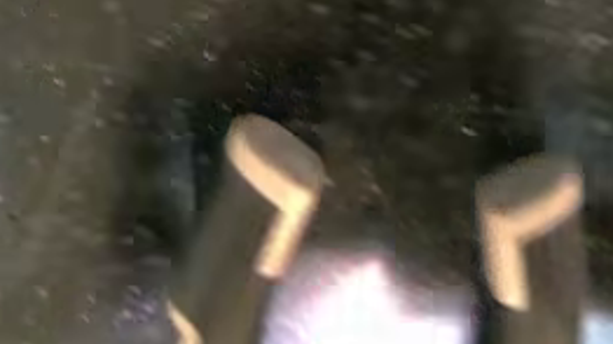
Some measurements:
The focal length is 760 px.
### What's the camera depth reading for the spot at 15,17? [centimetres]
10.2

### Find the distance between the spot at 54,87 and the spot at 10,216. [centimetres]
2.1

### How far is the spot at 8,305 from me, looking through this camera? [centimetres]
11.8

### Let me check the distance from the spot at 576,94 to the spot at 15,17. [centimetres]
7.5

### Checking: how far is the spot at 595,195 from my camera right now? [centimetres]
10.5

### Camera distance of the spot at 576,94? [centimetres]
10.0

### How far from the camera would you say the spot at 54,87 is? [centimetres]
10.5

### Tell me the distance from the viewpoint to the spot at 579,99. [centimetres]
10.0

